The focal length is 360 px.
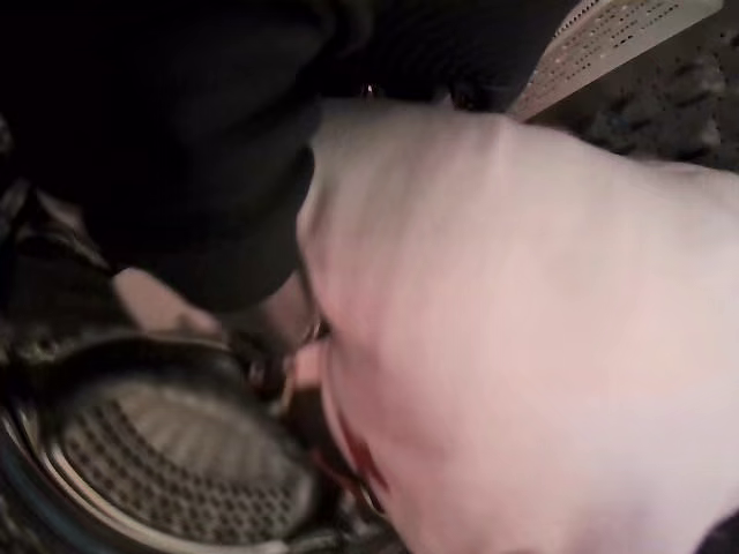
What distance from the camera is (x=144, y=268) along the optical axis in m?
0.065

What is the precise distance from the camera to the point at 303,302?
77 millimetres

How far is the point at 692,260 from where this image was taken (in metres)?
0.075

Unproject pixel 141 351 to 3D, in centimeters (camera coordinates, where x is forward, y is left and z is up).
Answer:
(10.8, 6.2, -1.7)

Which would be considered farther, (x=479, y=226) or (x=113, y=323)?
(x=113, y=323)

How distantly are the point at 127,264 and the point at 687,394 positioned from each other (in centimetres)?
11.3

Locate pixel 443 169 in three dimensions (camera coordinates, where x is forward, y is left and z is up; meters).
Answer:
(0.068, -0.017, 0.023)

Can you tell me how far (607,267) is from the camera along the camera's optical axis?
7.3cm

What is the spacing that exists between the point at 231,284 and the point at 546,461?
7.5cm

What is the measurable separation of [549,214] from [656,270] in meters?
0.026

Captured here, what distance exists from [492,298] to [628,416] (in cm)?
3.8

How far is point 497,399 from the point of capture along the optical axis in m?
0.074

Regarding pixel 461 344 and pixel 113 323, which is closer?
pixel 461 344

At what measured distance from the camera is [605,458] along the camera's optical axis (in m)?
0.077

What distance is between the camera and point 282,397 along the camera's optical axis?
0.114 m

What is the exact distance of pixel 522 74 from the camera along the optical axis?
0.245ft

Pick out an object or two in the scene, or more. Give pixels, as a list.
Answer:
- white cloth (520, 347)
- perforated drum (173, 461)
